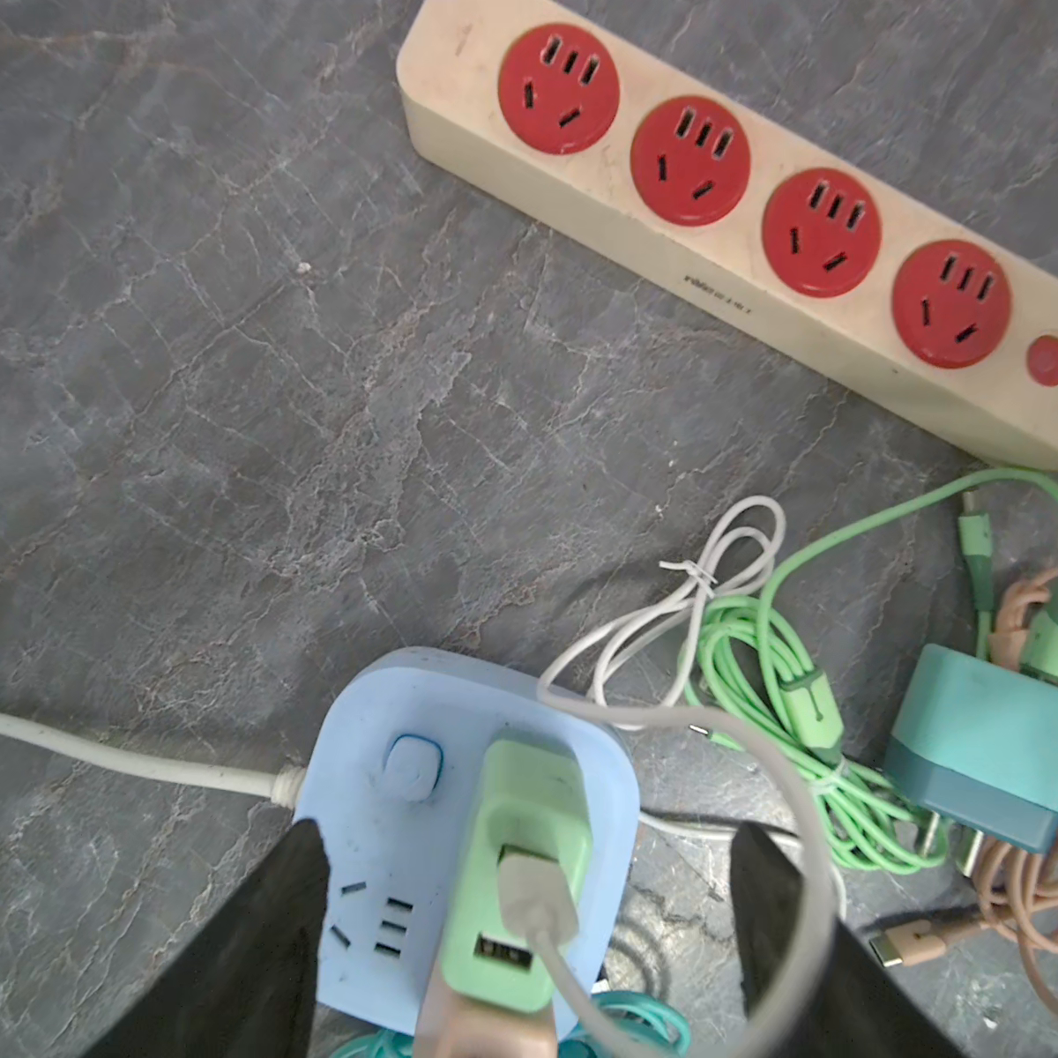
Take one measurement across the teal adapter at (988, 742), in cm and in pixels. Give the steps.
Real size ≈ 4.4 cm
Opposite edges: (959, 824), (1014, 672)
Apparent size = sqrt((1014 - 959)^2 + (824 - 672)^2) = 162 px
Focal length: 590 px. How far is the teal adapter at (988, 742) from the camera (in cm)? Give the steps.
Depth = focal length * real size / apparent size = 590 * 4.4 / 162 = 16.0 cm
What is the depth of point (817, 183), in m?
0.177
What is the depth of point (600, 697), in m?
0.195
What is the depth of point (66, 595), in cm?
19.7
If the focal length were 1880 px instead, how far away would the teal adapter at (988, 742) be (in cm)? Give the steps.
Depth = focal length * real size / apparent size = 1880 * 4.4 / 162 = 51.1 cm
